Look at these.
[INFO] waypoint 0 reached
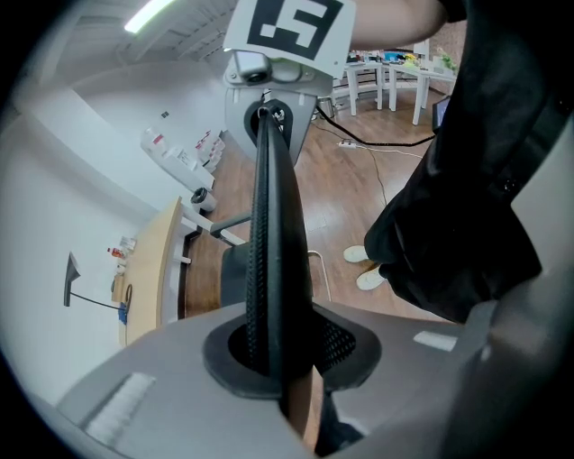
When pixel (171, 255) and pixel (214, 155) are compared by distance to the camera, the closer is pixel (171, 255).
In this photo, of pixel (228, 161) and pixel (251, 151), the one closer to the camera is pixel (251, 151).
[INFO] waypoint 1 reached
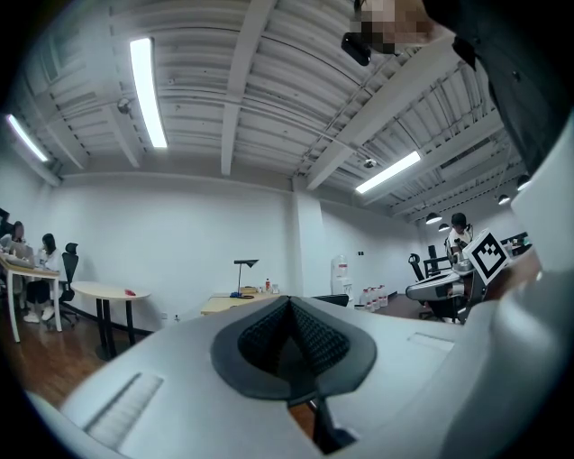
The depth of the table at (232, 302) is 1.26 m.
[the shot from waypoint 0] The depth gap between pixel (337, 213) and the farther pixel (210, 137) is 1.28 m.
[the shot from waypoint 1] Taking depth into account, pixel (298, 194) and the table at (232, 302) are 2.17 m apart.
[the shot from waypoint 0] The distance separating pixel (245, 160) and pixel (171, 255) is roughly 1.98 m.
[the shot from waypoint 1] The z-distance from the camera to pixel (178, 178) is 1.97 m.
